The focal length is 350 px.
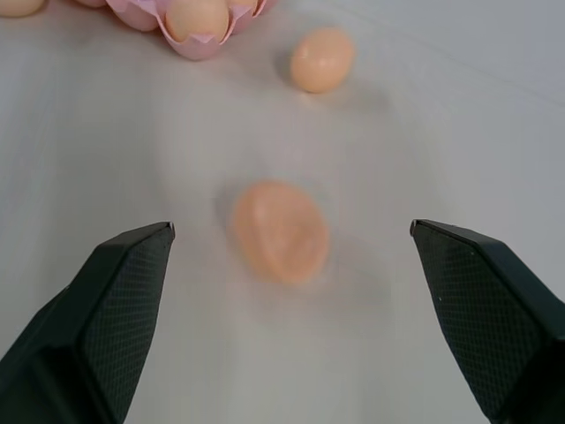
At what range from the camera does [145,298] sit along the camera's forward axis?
0.263 ft

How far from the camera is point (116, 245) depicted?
0.252ft

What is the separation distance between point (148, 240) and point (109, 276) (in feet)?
0.061

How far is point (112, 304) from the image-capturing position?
0.213 feet

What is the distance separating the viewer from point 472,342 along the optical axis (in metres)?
0.073

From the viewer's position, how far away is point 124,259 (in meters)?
0.070

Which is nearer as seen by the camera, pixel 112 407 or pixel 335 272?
pixel 112 407

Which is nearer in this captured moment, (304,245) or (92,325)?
(92,325)

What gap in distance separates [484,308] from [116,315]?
0.073 metres

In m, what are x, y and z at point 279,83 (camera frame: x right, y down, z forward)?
(0.001, -0.094, 0.256)

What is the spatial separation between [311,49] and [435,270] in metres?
0.188

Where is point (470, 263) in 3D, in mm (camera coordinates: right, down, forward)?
(42, 11, 75)

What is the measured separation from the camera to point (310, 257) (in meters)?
0.173

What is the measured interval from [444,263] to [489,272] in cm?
1.8

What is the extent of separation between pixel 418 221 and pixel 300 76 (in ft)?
0.567

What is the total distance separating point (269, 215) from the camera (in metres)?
0.180

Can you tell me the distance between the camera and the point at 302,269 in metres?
0.170

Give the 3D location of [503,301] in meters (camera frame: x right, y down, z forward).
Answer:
(0.042, 0.017, 0.065)

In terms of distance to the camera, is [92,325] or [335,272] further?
[335,272]

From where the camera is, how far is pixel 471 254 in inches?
2.93
